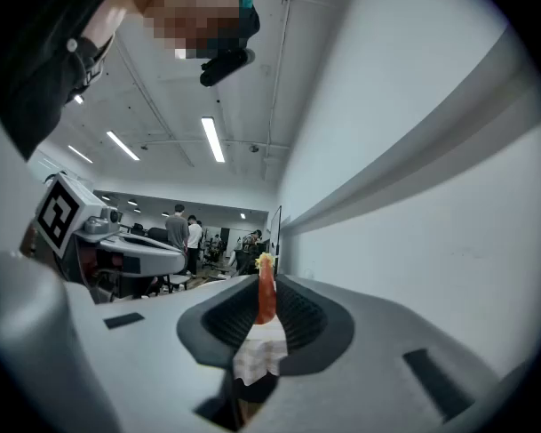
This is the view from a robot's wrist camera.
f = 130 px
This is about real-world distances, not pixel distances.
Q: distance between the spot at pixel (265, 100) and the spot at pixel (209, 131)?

105 centimetres

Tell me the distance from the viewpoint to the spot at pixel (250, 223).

500 centimetres from the camera.

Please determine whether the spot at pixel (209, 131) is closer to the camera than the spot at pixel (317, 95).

no

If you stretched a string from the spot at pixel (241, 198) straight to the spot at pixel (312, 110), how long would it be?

Roughly 296 centimetres.

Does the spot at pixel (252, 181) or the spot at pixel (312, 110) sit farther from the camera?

The spot at pixel (252, 181) is further away.

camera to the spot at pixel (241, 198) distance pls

About 380 centimetres.

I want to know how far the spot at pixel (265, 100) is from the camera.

About 167 centimetres from the camera.

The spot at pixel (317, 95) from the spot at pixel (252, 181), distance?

Roughly 306 centimetres in a straight line.

